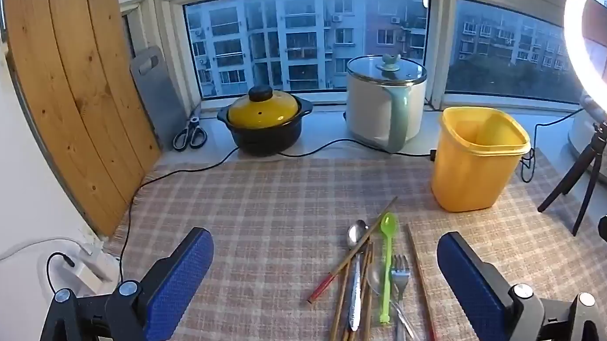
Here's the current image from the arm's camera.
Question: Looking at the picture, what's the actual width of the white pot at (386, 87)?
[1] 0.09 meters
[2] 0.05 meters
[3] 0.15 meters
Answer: [3] 0.15 meters

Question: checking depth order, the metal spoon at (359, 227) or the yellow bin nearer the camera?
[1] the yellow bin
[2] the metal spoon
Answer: [1] the yellow bin

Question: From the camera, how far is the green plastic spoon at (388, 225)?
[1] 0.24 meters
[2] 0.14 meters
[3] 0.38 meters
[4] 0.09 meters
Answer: [3] 0.38 meters

